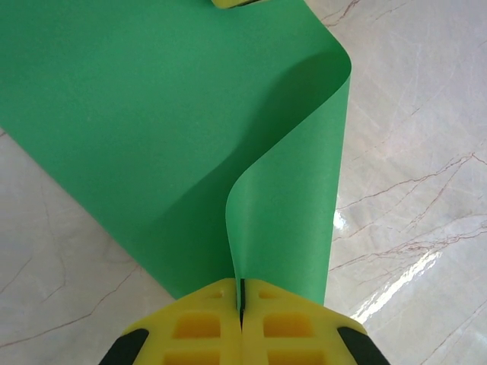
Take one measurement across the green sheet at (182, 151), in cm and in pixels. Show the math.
Real size ≈ 9.8 cm
Opposite edges: (26, 151), (340, 151)
Size in pixels = 340 − 26 = 314 px
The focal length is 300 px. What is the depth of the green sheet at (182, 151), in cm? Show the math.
Distance = focal length × real size / size in pixels = 300 × 9.8 / 314 = 9.4 cm
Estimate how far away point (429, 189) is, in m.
0.126
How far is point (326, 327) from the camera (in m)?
0.062
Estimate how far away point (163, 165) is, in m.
0.091
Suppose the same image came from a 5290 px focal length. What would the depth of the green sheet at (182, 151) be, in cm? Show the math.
Distance = focal length × real size / size in pixels = 5290 × 9.8 / 314 = 165.1 cm
